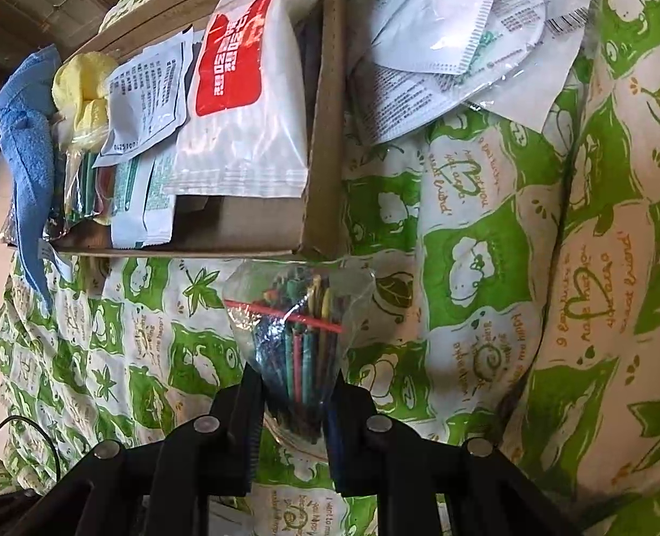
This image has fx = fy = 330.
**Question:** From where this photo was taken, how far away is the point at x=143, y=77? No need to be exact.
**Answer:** Approx. 0.15 m

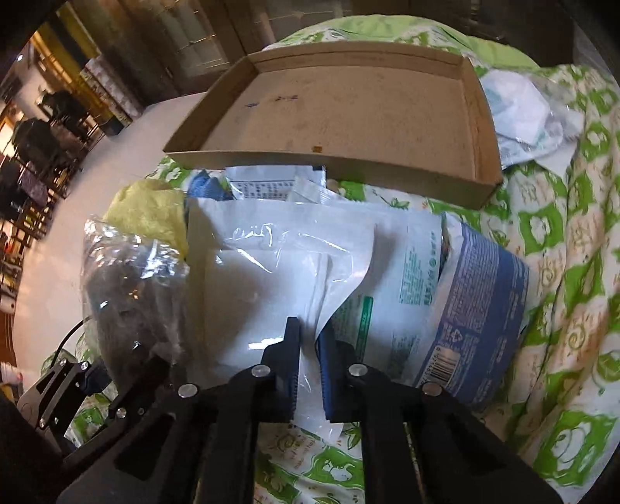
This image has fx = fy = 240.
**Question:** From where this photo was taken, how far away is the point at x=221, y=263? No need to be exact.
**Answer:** Approx. 0.13 m

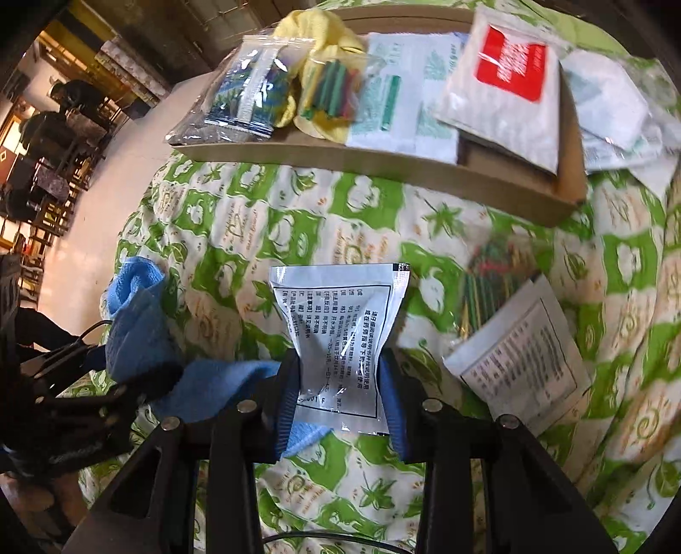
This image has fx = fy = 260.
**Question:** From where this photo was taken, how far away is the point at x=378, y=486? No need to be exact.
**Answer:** Approx. 0.11 m

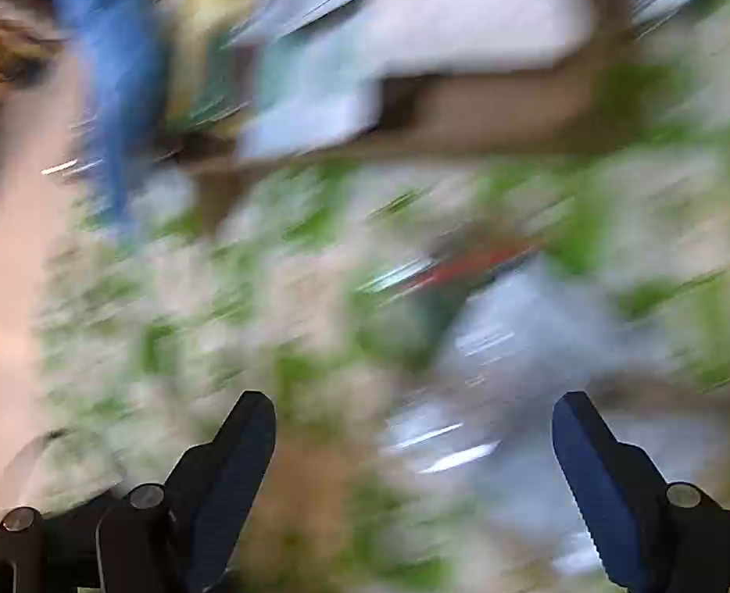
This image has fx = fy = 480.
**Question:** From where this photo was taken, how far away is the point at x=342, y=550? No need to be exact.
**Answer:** Approx. 0.17 m

